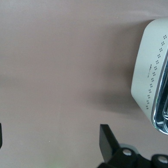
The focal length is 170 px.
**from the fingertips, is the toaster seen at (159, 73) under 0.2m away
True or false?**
false

